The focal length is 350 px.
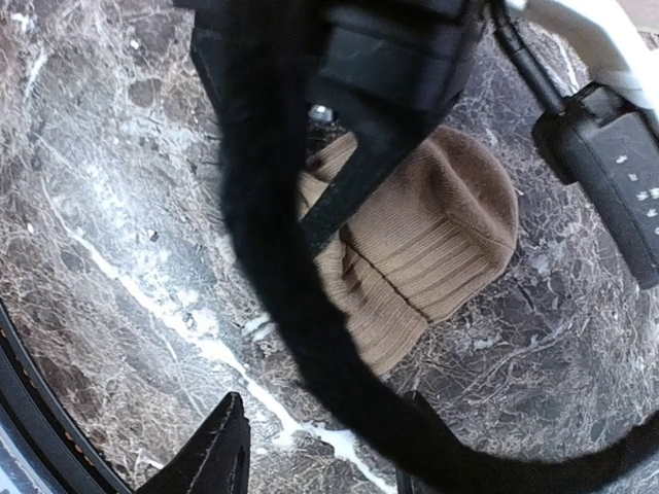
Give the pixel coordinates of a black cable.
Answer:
(278, 257)

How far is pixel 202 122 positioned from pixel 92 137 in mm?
57

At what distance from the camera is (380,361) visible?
13.2 cm

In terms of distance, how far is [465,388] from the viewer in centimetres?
15.3

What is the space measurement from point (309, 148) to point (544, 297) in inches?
5.48

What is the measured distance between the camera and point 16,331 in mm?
134

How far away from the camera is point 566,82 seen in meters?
0.159

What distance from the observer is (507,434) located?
0.510 ft

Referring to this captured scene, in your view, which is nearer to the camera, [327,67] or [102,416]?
[327,67]

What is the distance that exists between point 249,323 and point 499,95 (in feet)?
0.543

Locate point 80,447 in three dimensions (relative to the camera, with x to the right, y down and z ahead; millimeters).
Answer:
(-126, 106, 136)

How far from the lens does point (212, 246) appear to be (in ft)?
0.470

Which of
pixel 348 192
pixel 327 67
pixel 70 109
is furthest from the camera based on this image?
pixel 70 109

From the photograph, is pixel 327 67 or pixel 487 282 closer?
pixel 327 67

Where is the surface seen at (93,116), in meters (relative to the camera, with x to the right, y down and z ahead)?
(-0.109, -0.063, 0.138)

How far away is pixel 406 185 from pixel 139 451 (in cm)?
17.7

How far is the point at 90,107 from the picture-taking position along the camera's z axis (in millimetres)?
138

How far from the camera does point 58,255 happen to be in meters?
0.137
